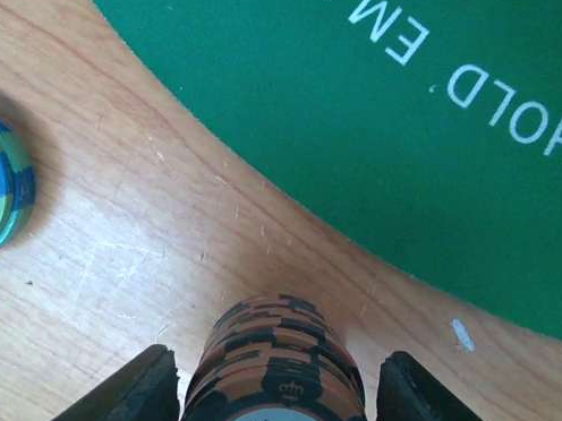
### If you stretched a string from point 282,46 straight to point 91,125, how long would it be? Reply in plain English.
The straight-line distance between point 282,46 and point 91,125 is 5.4 cm.

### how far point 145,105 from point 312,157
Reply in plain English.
Point 145,105 and point 312,157 sit about 4.6 cm from each other.

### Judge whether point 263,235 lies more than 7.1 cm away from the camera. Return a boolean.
True

